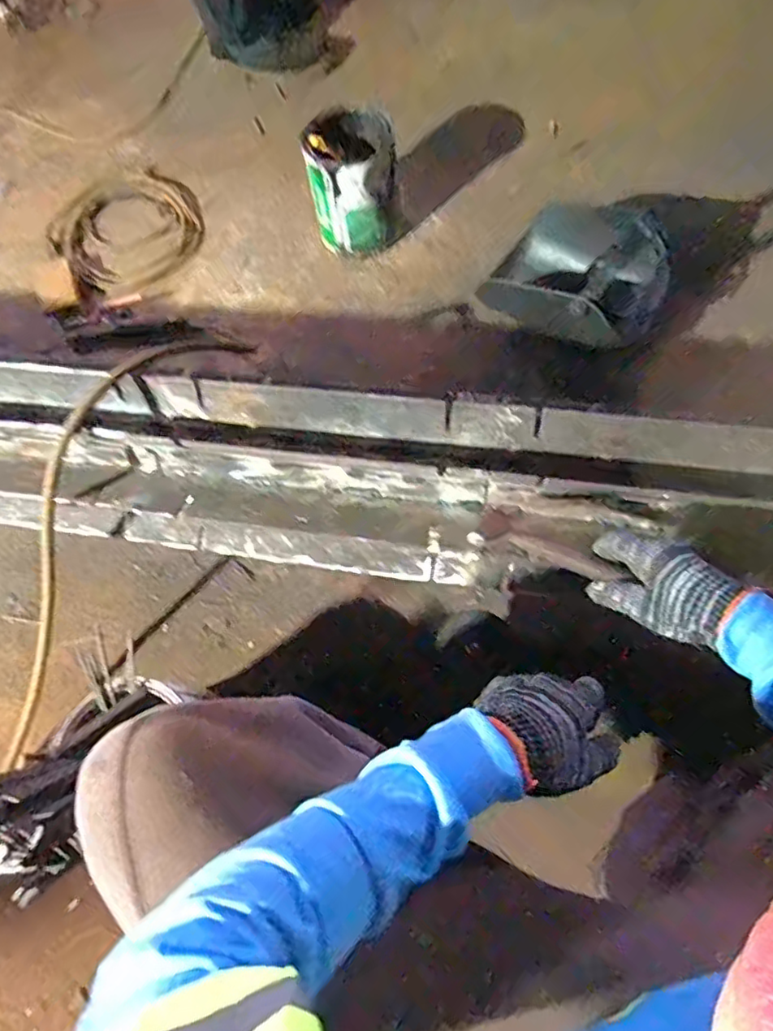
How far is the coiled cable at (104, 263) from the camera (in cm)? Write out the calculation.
Opposite edges: (44, 302), (186, 184)
Physical size ≈ 39.0 cm
Apparent size = sqrt((186 - 44)^2 + (302 - 184)^2) = 185 px
Focal length ≈ 600 px
Distance = focal length * physical size / apparent size = 600 * 39.0 / 185 = 126.5 cm
